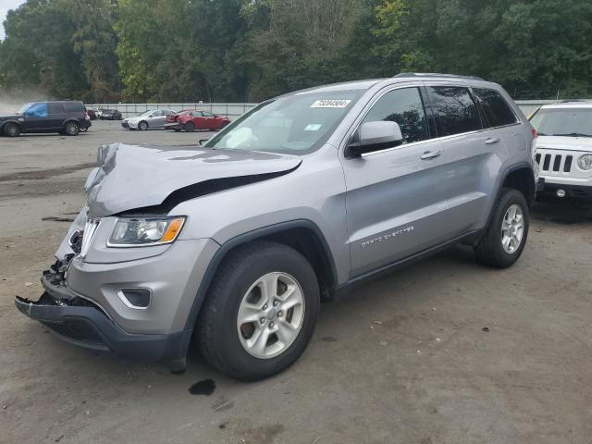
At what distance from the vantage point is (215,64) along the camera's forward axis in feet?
190

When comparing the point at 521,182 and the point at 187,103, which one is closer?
the point at 521,182

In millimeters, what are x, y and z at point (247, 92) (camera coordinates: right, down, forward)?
(-5497, -14711, 56312)

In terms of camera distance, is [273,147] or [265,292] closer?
[265,292]

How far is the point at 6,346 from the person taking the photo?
3.44 m

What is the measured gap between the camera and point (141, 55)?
67.8 meters

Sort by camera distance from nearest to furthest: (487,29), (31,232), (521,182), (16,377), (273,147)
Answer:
(16,377)
(273,147)
(521,182)
(31,232)
(487,29)

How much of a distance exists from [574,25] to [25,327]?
111 feet

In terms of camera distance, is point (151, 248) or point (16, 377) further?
point (16, 377)

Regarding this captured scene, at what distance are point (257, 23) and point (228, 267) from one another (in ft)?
181

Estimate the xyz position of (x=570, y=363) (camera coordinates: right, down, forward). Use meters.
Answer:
(1.79, 0.92, 3.24)

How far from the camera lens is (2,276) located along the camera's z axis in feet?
15.7

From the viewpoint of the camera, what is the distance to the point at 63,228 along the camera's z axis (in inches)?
259

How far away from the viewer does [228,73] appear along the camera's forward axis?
56719 mm

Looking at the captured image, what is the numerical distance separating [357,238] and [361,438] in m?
1.30

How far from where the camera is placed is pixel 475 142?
14.6 ft

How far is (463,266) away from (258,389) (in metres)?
2.97

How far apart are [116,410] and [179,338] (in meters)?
0.58

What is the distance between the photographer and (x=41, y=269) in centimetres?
491

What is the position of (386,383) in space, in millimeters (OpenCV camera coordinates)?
(540, 967, 2980)

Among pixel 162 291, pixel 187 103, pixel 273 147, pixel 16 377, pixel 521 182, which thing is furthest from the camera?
pixel 187 103

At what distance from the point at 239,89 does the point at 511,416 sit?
58598 millimetres

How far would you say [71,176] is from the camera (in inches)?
447
